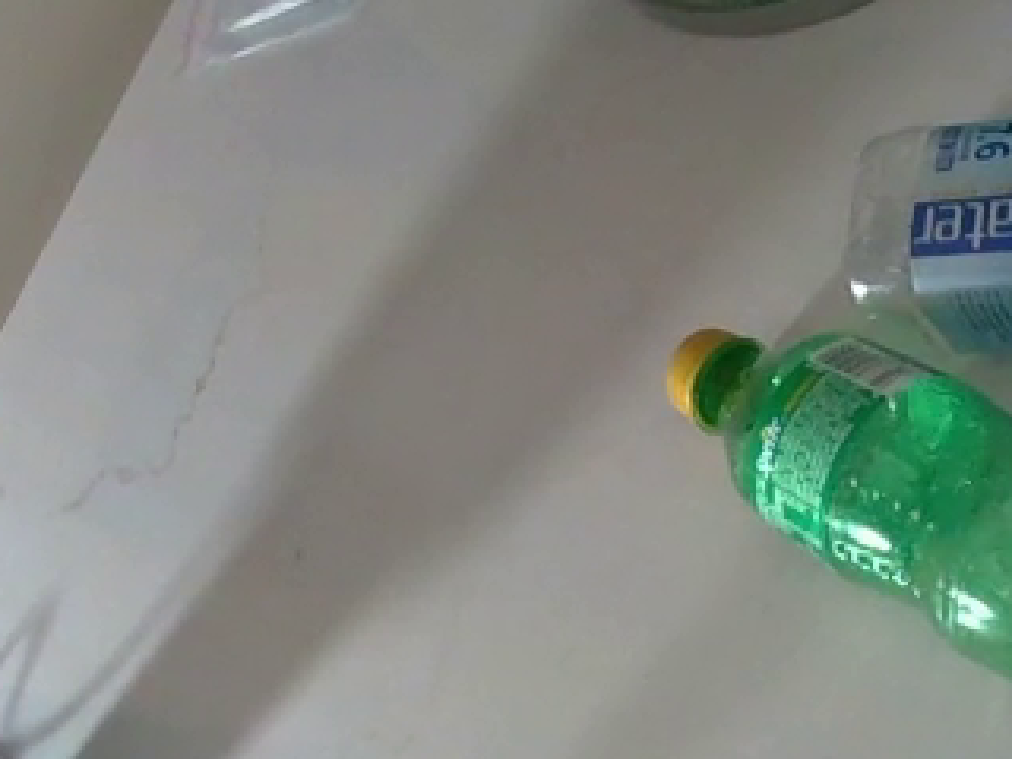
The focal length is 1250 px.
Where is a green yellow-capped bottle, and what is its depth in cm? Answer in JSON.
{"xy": [953, 513], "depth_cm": 29.9}
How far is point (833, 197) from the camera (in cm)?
42.1
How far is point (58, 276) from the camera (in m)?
0.687
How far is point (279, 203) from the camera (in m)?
0.595
